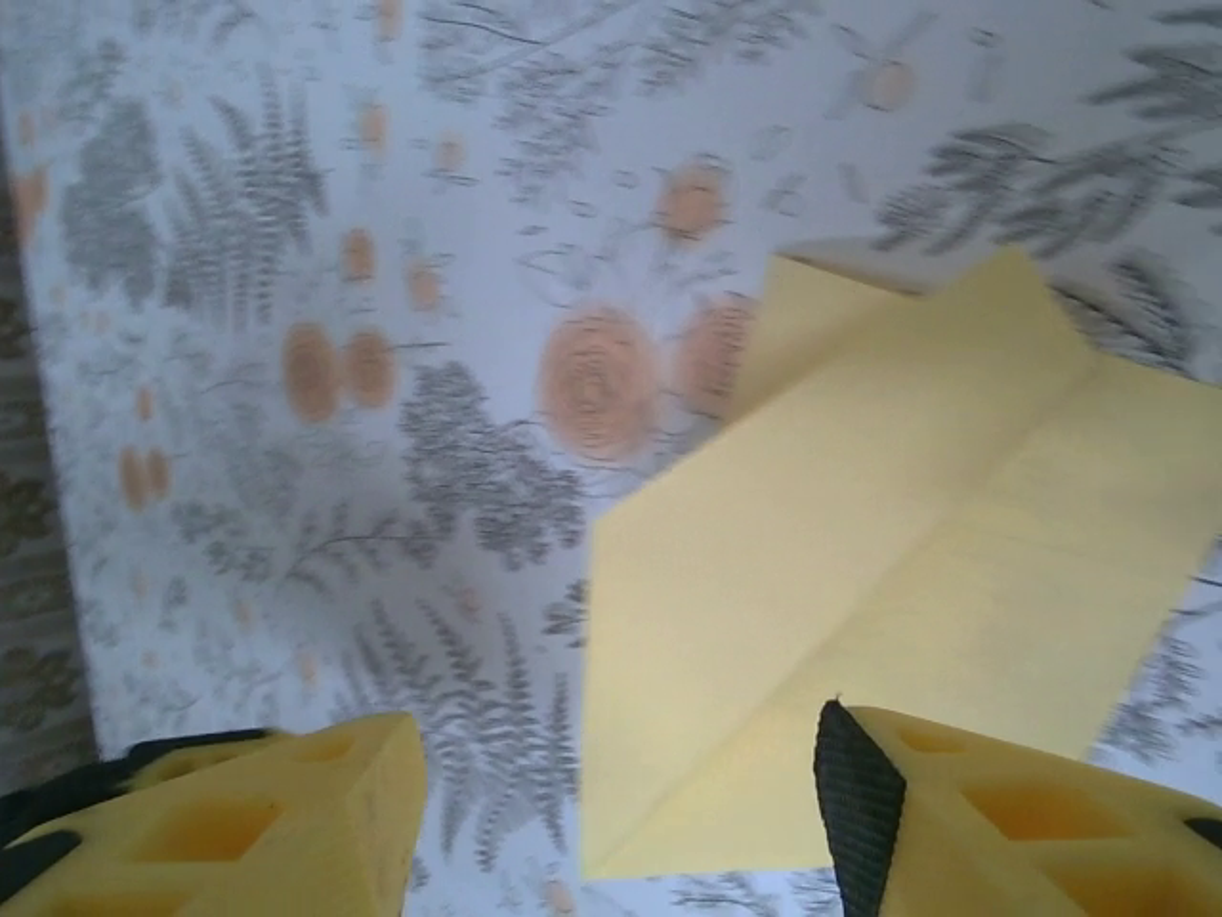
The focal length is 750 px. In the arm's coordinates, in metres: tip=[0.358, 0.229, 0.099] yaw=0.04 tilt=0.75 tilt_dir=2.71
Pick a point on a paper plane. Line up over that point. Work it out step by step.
Paper plane: pixel (900, 572)
Where the gripper would land: (873, 586)
Offset right in the image ≈ 0.005 m
Offset up in the image ≈ 0.003 m
Image right, in the arm's axes = (cos(yaw), sin(yaw)) = (cos(0.04), sin(0.04)) = (0.999, 0.040)
Image up, in the arm's axes = (-sin(yaw), cos(yaw)) = (-0.040, 0.999)
Move = offset right · image right + offset up · image up = 0.005 · (0.999, 0.040) + 0.003 · (-0.040, 0.999) = (0.005, 0.003) m
Target = tip + move = (0.358, 0.229) + (0.005, 0.003) = (0.363, 0.232) m
Length of the move = √(0.005² + 0.003²) = 0.006 m
Lined up before moving (within 0.02 m)? 0.006 < 0.02, so yes
